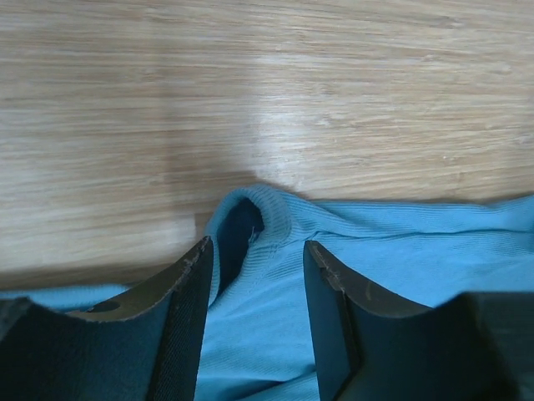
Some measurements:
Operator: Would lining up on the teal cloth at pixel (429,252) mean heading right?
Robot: Yes
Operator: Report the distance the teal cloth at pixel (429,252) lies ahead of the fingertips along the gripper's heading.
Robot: Approximately 1.6 inches
